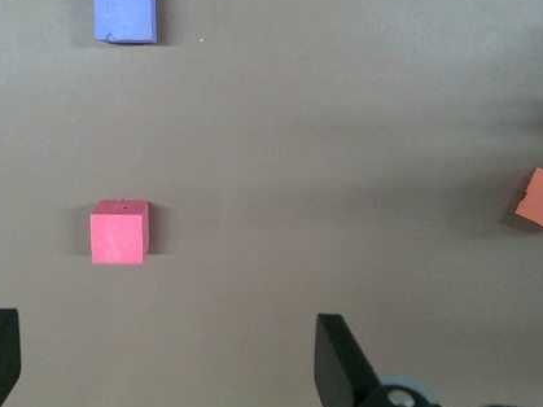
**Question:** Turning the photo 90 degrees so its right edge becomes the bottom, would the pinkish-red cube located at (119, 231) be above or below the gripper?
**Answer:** above

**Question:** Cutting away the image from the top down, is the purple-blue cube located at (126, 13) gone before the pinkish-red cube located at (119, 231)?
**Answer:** yes

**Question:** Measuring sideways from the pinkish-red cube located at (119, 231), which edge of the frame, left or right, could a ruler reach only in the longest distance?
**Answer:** right

